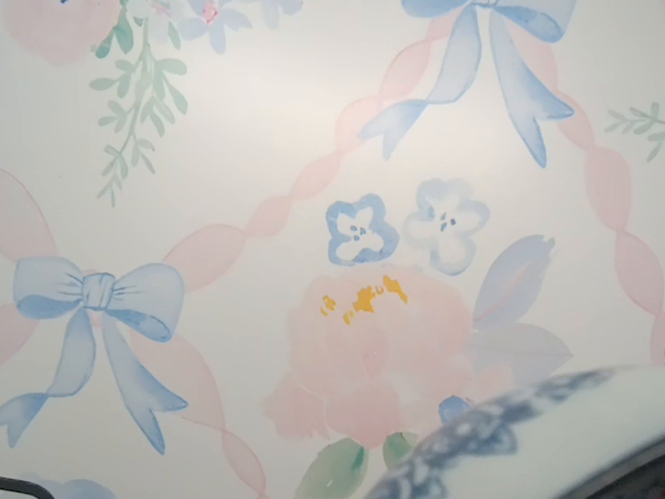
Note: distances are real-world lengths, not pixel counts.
- Could you work out the distance between the spot at pixel column 348, row 225 and the spot at pixel column 114, row 239?
- Close to 19.8 cm.
- What depth does the camera see the spot at pixel column 364, row 14 at?
- Depth: 47.0 cm.
- What's the distance from my viewpoint to the spot at pixel column 208, row 474?
- I'd say 43.7 cm.
- Range to the spot at pixel column 114, row 239?
- The spot at pixel column 114, row 239 sits about 44.2 cm away.
- Report the depth value at the spot at pixel column 57, row 434.
- Its depth is about 42.8 cm.
- Check whether the distance from the camera to the spot at pixel column 427, row 115 is below 30 cm. Yes or no?
- No.
- Are the camera and the spot at pixel column 53, row 176 less than 24 cm apart? Yes or no?
- No.
- I'm wondering how far the spot at pixel column 427, row 115 is from the spot at pixel column 208, row 474.
- Roughly 34.2 cm in a straight line.
